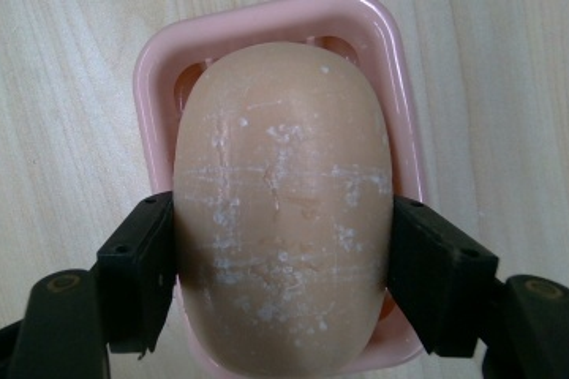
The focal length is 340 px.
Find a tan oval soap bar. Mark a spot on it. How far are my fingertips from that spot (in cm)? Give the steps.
Where the fingertips would meet: pixel (271, 209), depth ≈ 11.2 cm
Tan oval soap bar: pixel (283, 177), depth ≈ 7.4 cm
Forward = object depth − fingertip depth = 7.4 − 11.2 = -3.8 cm
Right of the fingertips ≈ 0.0 cm
Down from the fingertips ≈ -0.9 cm
Total distance = √(forward² + right² + down²) = √((-3.8)² + 0.0² + (-0.9)²) = 3.9 cm
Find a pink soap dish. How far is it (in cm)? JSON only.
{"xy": [348, 27], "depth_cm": 10.6}
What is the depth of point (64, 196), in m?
0.144
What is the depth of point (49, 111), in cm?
14.1
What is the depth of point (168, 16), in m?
0.135
